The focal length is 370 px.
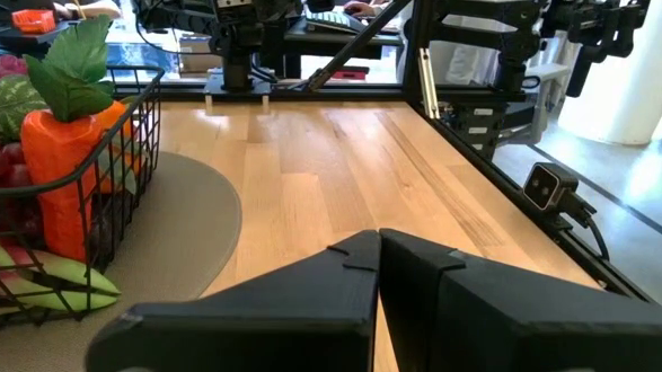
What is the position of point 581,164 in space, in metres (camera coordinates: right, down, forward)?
(1.791, -0.157, 2.520)

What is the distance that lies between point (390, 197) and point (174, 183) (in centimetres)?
26.6

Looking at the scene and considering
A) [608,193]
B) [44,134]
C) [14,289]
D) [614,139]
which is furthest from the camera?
[614,139]

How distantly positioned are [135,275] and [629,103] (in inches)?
134.60

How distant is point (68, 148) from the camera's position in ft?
0.781

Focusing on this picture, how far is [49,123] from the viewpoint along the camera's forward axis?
0.236m

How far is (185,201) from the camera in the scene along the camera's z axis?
1.379ft

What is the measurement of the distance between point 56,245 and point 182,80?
1.927 feet

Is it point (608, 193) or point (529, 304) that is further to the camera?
point (608, 193)

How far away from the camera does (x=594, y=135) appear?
2.867 metres

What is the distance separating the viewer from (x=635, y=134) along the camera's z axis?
2.741 metres

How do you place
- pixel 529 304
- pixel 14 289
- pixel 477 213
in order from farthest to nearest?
1. pixel 477 213
2. pixel 14 289
3. pixel 529 304

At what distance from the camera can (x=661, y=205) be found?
80.84 inches

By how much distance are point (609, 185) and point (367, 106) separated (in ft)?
7.521

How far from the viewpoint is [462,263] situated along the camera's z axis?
0.067m

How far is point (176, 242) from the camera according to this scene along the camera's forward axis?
35.6cm

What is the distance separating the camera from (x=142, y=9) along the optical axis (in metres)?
0.788

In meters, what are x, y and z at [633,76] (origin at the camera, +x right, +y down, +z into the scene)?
(2.200, -0.800, 2.537)

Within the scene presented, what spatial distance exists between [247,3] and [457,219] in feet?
1.484

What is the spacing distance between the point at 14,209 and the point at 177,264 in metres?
0.122

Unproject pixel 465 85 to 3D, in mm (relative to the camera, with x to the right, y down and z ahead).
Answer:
(323, -242, 860)

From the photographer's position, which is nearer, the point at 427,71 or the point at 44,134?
the point at 44,134

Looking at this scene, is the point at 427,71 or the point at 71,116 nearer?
the point at 71,116
